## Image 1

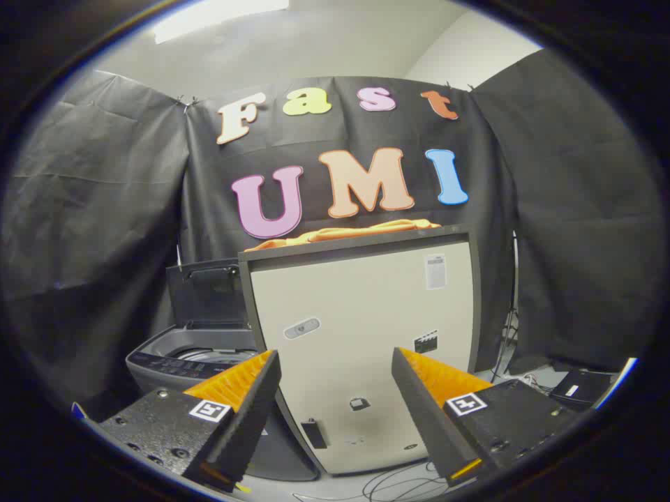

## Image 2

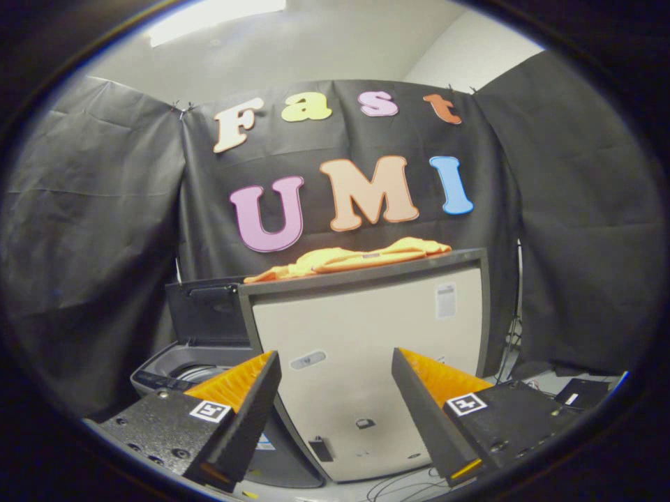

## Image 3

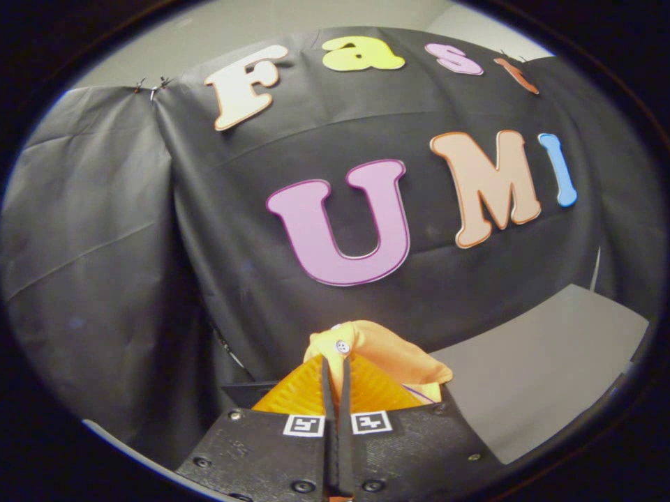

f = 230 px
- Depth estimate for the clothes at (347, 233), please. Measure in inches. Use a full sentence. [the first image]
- The clothes at (347, 233) are at a depth of 13.3 inches.
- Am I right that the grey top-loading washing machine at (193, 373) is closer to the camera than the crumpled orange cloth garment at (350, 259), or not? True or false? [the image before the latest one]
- false
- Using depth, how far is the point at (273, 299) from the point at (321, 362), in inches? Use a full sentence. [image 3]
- A straight line from the point at (273, 299) to the point at (321, 362) would be 18.2 inches long.
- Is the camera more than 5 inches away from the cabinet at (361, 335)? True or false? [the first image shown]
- true
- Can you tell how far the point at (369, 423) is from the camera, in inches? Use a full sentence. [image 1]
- The point at (369, 423) appears at a camera distance of 13.5 inches.
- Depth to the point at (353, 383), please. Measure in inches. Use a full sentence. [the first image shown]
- The range from the camera to the point at (353, 383) is 13.1 inches.
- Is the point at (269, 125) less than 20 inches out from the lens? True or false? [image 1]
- false
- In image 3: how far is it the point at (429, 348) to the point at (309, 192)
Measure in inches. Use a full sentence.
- Measured point to point, the point at (429, 348) and the point at (309, 192) are 22.5 inches apart.
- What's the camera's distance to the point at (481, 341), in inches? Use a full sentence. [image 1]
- Relative to the camera, the point at (481, 341) sits at a depth of 36.5 inches.
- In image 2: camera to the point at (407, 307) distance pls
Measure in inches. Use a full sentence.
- From the lens, the point at (407, 307) is about 11.9 inches away.
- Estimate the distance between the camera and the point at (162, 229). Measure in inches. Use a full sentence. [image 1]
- The depth of the point at (162, 229) is 26.4 inches.
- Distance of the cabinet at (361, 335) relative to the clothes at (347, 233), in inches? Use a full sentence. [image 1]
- The distance from the clothes at (347, 233) to the cabinet at (361, 335) is 7.0 inches.
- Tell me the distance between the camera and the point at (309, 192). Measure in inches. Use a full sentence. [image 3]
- The point at (309, 192) lies at roughly 18.7 inches from the camera.
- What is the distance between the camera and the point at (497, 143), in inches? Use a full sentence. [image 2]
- The point at (497, 143) lies at roughly 33.4 inches from the camera.
